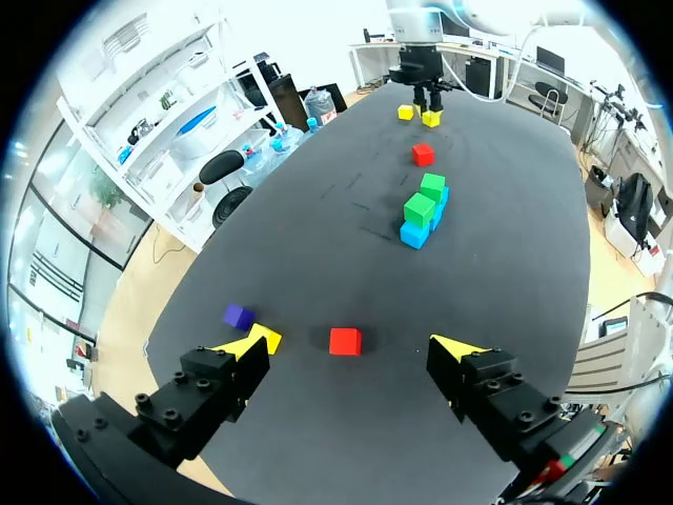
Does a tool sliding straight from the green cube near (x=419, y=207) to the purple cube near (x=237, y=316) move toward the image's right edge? no
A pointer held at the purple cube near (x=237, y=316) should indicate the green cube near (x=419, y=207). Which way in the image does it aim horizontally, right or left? right
